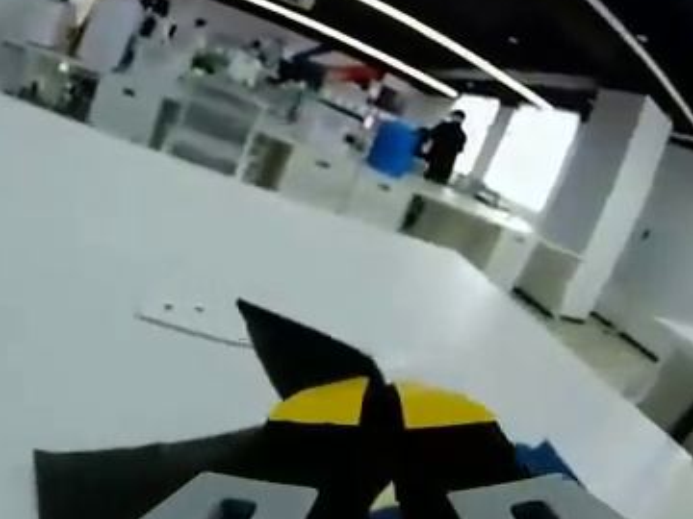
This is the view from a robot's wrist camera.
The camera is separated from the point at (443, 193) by 311 cm.
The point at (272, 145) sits 240 cm from the camera.
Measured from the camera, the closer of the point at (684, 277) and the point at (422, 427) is the point at (422, 427).
